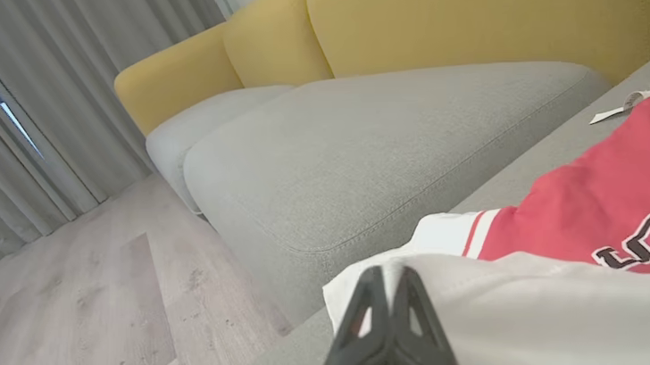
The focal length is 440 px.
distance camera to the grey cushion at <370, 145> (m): 0.6
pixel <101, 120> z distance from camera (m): 3.2
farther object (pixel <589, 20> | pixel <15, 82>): pixel <15, 82>
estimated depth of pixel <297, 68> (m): 1.7
